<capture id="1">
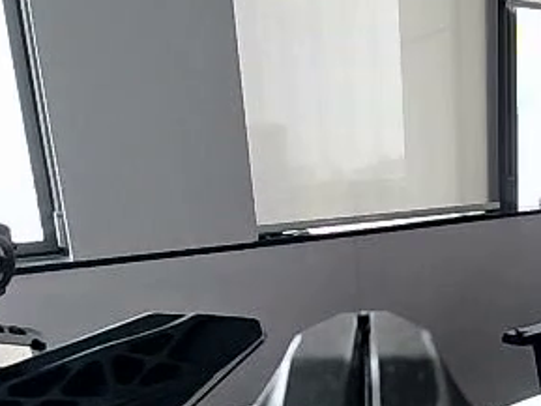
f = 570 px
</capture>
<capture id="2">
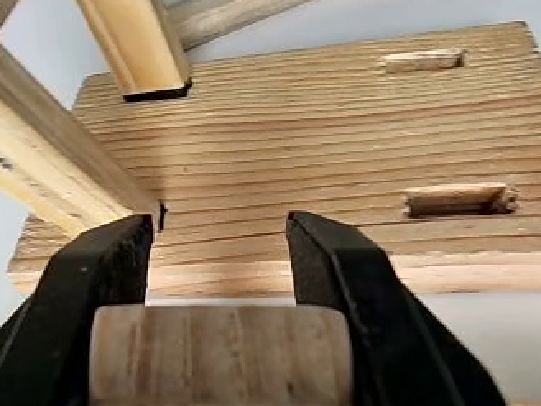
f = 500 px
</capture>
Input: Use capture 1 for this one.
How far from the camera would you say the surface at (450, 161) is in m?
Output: 1.99
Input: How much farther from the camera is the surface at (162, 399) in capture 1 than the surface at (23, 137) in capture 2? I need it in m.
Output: 0.05
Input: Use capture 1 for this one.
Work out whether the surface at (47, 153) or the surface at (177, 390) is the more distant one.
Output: surface at (47, 153)
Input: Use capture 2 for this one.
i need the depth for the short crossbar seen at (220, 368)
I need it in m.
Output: 0.06
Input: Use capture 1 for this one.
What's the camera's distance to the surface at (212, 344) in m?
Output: 0.19
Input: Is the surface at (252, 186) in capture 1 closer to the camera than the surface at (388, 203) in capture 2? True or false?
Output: false
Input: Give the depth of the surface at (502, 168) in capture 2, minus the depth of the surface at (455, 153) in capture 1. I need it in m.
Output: -1.80
